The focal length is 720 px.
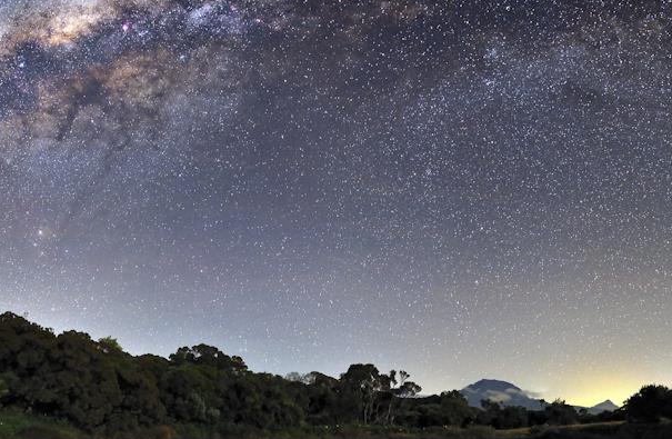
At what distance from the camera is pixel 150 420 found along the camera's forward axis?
79691mm

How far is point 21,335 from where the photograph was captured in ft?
249

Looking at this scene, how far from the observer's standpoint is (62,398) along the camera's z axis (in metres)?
73.8

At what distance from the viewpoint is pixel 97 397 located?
7538cm

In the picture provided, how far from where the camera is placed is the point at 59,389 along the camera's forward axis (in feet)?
242

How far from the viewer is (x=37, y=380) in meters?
73.0

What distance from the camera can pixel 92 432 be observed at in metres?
73.4

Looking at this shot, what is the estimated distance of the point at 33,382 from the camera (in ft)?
238
